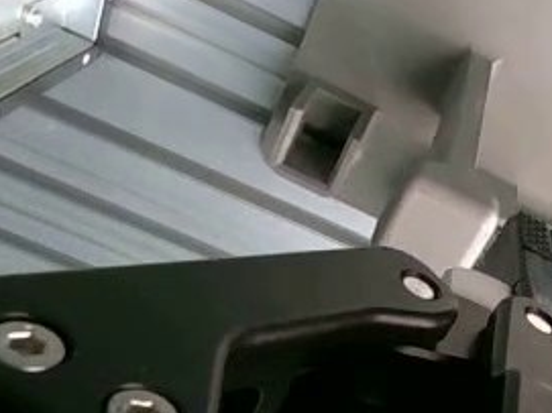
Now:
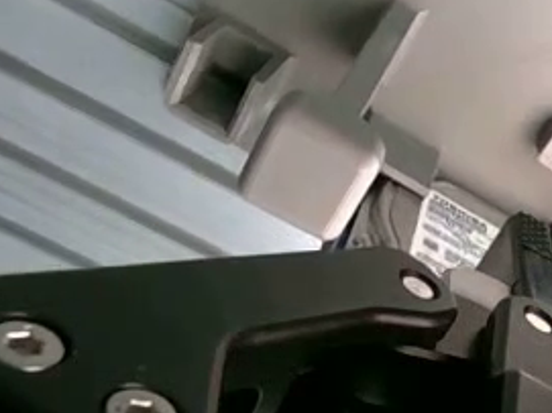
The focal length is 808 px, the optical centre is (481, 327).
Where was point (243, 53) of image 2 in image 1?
[332, 112]
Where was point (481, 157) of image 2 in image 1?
out of view
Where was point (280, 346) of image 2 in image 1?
on the gripper
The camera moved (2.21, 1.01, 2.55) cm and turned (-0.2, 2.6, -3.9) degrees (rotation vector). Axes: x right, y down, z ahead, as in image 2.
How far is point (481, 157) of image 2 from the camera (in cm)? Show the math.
Same point in image 1: out of view, so can't triangulate
Depth ~ 34.2 cm
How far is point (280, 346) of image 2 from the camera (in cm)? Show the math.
Same point in image 1: it moves with the camera, so can't triangulate
Depth ~ 9.1 cm
